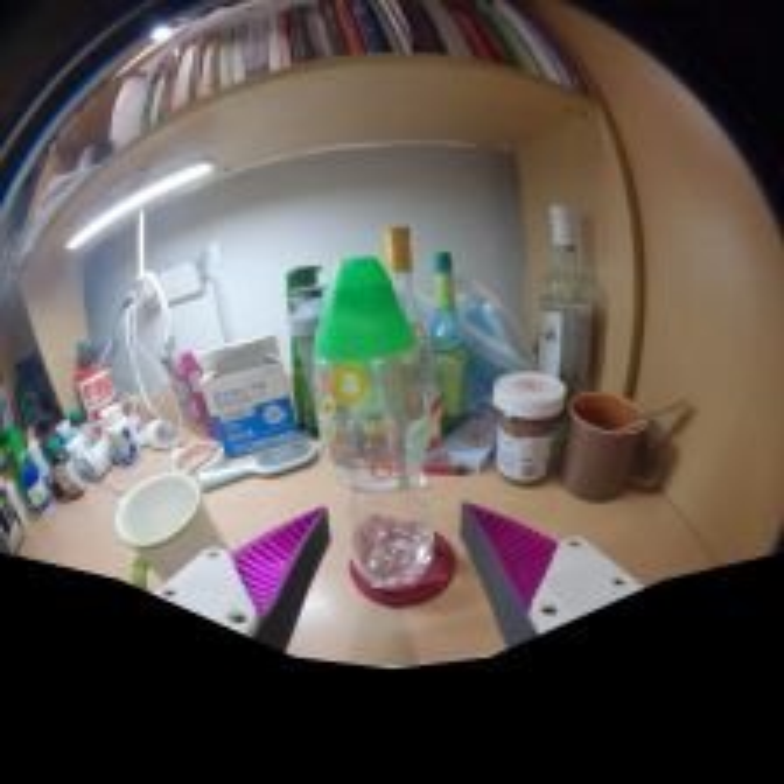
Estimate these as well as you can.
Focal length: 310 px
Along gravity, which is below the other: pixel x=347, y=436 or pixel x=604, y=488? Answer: Pixel x=604, y=488.
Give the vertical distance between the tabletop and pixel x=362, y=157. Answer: 48.0 cm.
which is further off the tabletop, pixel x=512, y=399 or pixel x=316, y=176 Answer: Pixel x=316, y=176.
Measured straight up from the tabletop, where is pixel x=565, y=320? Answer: 16.9 cm.
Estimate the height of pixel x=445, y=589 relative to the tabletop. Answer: 0.0 cm.
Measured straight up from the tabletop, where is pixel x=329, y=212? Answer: 36.2 cm.
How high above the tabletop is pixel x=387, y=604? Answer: 0.0 cm.
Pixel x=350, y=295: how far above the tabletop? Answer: 22.2 cm.
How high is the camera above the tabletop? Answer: 23.3 cm.
